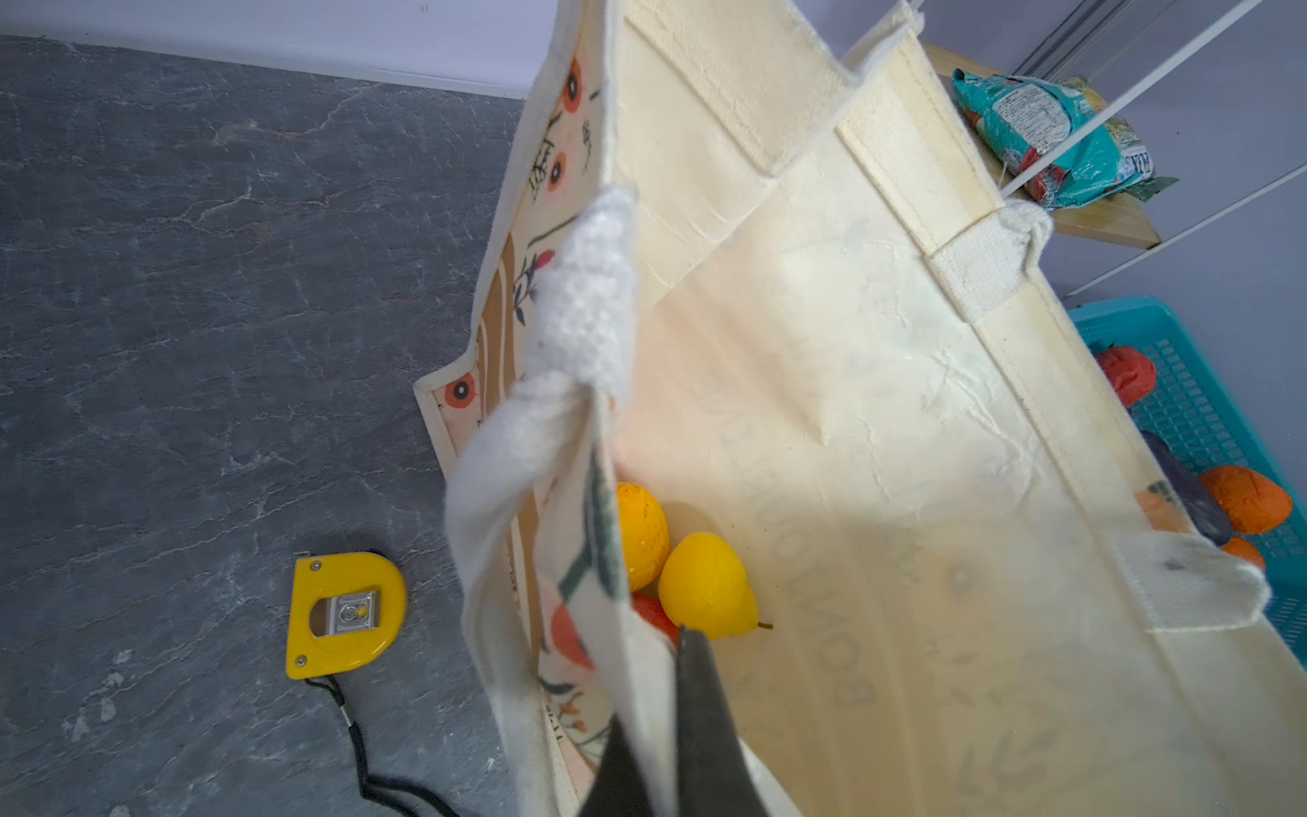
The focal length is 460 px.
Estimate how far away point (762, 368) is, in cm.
25.3
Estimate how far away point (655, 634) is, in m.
0.070
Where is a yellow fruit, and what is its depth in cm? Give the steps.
Location: (705, 591)
Endpoints: (662, 604), (745, 573)
Span in pixels = sqrt((745 - 662)^2 + (604 - 573)^2) = 89 px
Actual span: about 5.3 cm
Distance from the camera = focal length * actual span / span in pixels = 460 * 5.3 / 89 = 27.4 cm
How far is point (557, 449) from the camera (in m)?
0.073
